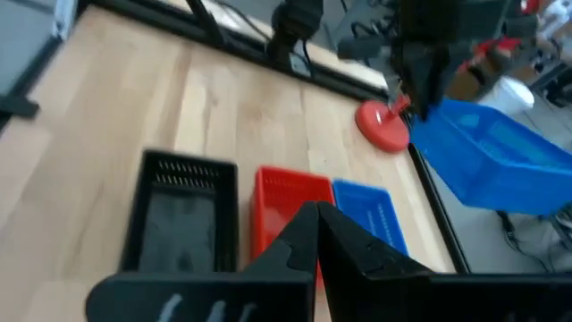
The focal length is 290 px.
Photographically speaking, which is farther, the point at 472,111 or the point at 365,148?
the point at 365,148

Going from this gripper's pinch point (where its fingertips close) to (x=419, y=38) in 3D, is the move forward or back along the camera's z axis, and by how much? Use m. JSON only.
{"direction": "forward", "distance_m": 0.166}

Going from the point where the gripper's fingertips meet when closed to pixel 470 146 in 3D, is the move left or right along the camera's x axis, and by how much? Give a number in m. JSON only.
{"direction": "right", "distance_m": 0.152}

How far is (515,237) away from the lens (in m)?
2.33

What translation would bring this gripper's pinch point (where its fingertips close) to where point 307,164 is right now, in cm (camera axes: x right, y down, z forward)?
(2.4, -1.5, 41.5)

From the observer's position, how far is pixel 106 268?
0.991 feet

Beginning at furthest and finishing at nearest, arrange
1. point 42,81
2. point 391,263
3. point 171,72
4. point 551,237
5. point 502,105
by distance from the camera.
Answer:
point 502,105, point 551,237, point 171,72, point 42,81, point 391,263

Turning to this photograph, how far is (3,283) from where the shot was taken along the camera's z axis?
0.859 ft

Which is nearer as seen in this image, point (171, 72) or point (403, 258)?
point (403, 258)

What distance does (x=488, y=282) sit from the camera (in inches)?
1.37

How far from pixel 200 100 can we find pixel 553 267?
10.120ft

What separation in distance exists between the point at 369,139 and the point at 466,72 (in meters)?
3.36

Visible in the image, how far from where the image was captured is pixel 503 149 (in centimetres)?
33.9

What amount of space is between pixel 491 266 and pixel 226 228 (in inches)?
92.06

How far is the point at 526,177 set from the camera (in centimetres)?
23.7

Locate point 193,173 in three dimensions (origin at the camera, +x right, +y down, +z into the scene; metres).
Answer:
(-0.120, 0.014, 0.368)

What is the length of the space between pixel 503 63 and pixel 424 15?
11.850 ft

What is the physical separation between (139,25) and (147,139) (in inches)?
10.56

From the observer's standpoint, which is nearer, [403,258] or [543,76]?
[403,258]

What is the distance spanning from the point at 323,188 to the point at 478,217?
2400mm

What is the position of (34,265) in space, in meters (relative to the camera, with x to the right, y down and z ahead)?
(-0.245, 0.100, 0.278)

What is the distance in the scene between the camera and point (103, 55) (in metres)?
0.46

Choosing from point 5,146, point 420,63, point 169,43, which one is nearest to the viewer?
point 420,63

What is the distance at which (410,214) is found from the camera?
0.58 m

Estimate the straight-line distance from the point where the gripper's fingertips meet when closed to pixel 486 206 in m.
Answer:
0.23

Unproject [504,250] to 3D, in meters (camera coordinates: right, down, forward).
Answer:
(1.648, 0.676, 2.182)

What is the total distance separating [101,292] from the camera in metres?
0.04
